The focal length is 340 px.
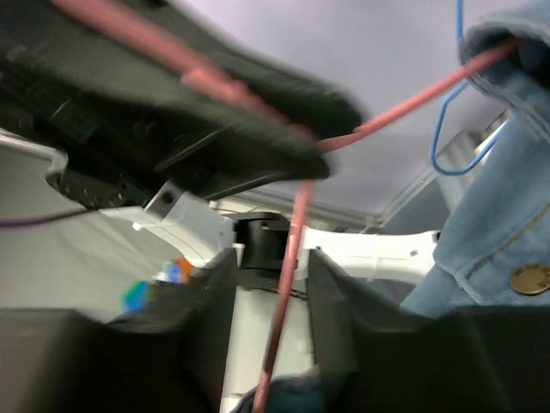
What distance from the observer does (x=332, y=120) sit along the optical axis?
99mm

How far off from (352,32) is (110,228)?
6.239 ft

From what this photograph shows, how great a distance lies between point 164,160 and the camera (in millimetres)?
138

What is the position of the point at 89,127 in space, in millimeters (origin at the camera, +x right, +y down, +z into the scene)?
(-73, -31, 134)

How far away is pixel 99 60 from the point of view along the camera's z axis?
11.0 cm

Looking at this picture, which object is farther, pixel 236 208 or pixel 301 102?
pixel 236 208

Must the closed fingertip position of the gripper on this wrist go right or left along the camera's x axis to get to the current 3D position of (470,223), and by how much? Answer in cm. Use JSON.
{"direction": "right", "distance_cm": 9.6}

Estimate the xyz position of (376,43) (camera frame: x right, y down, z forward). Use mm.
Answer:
(154, -240, 499)

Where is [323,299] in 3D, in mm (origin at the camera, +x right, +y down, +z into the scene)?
(15, 28, 99)

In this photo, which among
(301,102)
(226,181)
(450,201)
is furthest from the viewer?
(450,201)

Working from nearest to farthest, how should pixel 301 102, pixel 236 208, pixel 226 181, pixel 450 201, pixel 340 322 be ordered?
pixel 340 322 → pixel 301 102 → pixel 226 181 → pixel 450 201 → pixel 236 208

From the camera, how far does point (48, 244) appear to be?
6.082 ft

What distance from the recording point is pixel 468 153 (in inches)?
24.13

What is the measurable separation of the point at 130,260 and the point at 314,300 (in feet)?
6.91

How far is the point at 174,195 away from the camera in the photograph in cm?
33.3

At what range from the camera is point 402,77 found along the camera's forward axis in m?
0.54

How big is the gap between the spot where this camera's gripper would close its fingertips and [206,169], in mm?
43

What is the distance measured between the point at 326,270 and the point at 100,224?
2.14 m

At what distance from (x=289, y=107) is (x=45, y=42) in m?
0.08

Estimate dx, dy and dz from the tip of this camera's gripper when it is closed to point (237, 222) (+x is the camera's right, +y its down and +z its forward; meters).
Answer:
(-0.045, 0.004, 0.311)

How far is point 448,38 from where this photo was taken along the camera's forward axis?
1.628 ft

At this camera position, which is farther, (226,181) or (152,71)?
(226,181)

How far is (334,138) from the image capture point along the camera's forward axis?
10.3 centimetres

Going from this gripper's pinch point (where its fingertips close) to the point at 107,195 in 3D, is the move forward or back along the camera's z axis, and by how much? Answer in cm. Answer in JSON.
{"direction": "forward", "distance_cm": 12.6}

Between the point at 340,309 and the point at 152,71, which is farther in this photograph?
the point at 152,71

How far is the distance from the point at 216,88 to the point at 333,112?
0.04m

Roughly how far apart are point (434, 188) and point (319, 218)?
0.820ft
